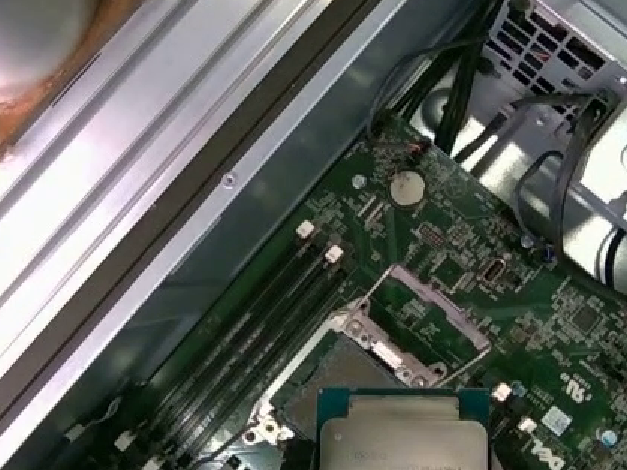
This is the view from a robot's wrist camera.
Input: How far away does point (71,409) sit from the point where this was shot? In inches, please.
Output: 10.6 in
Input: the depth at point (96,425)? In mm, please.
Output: 324 mm
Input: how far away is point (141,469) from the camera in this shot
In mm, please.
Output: 336 mm
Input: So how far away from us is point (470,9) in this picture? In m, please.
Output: 0.332 m
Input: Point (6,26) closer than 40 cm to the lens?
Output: yes
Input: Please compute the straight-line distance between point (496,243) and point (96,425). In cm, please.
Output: 23.6 cm
